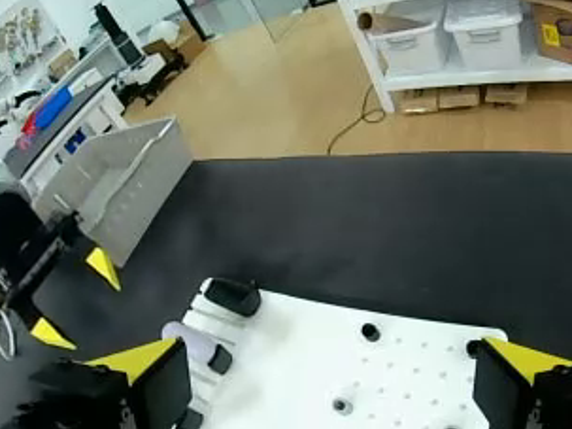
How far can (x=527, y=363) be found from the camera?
0.244ft

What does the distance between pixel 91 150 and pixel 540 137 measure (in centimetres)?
146.5

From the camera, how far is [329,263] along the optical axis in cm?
36.2

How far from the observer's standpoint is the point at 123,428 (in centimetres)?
7.0

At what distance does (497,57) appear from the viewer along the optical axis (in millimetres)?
1325

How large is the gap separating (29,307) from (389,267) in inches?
13.71

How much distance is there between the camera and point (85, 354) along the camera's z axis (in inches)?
17.66

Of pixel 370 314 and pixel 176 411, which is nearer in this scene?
pixel 176 411

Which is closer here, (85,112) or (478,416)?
(478,416)

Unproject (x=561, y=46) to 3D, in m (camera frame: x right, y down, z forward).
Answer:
(1.033, -0.652, 1.162)

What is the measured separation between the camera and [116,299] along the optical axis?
0.491 meters

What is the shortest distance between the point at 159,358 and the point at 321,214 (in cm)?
32.5

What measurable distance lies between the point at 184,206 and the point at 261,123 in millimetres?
1811

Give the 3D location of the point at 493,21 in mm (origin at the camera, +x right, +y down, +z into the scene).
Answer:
(750, -724, 1214)

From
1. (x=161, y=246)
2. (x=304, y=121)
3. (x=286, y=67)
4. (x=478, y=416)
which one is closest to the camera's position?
(x=478, y=416)

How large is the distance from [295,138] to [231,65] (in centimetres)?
159.7

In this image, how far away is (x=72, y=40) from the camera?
3823 millimetres

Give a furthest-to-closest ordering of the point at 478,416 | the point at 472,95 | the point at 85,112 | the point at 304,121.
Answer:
the point at 304,121
the point at 85,112
the point at 472,95
the point at 478,416

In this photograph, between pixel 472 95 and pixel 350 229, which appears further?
pixel 472 95

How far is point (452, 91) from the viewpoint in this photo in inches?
63.52

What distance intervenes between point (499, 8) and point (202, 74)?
8.965ft

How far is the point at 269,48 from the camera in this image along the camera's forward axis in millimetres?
3133

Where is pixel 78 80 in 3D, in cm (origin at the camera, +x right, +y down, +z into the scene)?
(-208.2, -127.4, 339.6)
